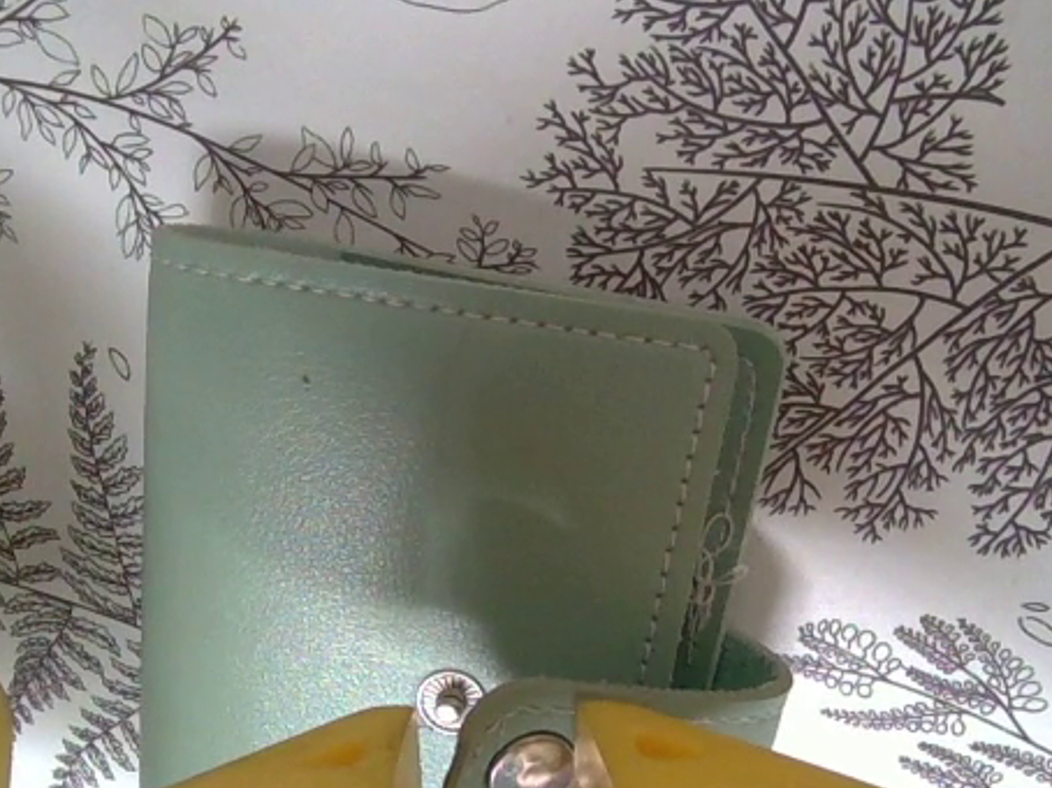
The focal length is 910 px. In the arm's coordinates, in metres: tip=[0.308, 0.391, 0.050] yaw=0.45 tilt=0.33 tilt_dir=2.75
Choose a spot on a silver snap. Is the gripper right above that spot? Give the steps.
Silver snap: pixel (529, 772)
Where the gripper would land: (498, 743)
Error right in the picture ≈ 0.003 m
Error up in the picture ≈ -0.006 m
Picture right, in the arm's axes = (cos(yaw), sin(yaw)) = (cos(0.45), sin(0.45)) = (0.900, 0.435)
Picture up, in the arm's axes = (-sin(yaw), cos(yaw)) = (-0.435, 0.900)
Move = error right · picture right + error up · picture up = 0.003 · (0.900, 0.435) + (-0.006) · (-0.435, 0.900) = (0.005, -0.004) m
Target = tip + move = (0.308, 0.391) + (0.005, -0.004) = (0.313, 0.387) m
Distance to move = √(0.005² + (-0.004)²) = 0.006 m
Lined up (within 0.02 m)? 0.006 < 0.02, so yes
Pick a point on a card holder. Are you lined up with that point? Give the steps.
Card holder: pixel (425, 471)
Where the gripper would land: (498, 743)
Error right in the picture ≈ -0.012 m
Error up in the picture ≈ 0.024 m
Picture right, in the arm's axes = (cos(yaw), sin(yaw)) = (cos(0.45), sin(0.45)) = (0.900, 0.435)
Picture up, in the arm's axes = (-sin(yaw), cos(yaw)) = (-0.435, 0.900)
Move = error right · picture right + error up · picture up = -0.012 · (0.900, 0.435) + 0.024 · (-0.435, 0.900) = (-0.021, 0.016) m
Target = tip + move = (0.308, 0.391) + (-0.021, 0.016) = (0.287, 0.407) m
Distance to move = √((-0.021)² + 0.016²) = 0.026 m
Lined up (within 0.02 m)? 0.026 ≥ 0.02, so no
